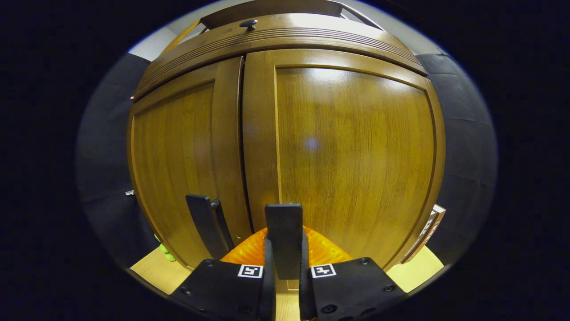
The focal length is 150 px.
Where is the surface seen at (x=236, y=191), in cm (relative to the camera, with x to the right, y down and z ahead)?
(-5.5, 3.5, 14.8)

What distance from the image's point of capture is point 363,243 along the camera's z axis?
0.524ft

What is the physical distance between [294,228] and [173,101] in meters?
0.234

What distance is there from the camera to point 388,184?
0.140m

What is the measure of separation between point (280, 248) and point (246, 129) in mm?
130

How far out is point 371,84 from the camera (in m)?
0.119

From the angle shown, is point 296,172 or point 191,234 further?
point 191,234

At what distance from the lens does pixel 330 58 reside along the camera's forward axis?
0.379 feet

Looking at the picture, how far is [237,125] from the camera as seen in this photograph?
136mm

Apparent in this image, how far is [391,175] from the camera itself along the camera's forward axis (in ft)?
0.452

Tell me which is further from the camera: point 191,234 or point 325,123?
point 191,234

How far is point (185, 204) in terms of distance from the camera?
0.166m

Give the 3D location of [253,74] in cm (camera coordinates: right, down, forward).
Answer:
(-3.6, -11.0, 12.5)

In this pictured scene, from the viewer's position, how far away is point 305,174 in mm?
146

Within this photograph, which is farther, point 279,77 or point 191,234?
point 191,234

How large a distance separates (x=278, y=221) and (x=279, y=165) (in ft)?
0.207

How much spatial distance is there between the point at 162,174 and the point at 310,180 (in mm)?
218

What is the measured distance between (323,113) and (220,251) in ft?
0.664

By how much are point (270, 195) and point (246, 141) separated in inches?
2.62

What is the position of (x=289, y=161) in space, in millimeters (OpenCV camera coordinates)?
(3, -3, 144)

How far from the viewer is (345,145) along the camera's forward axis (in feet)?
0.448
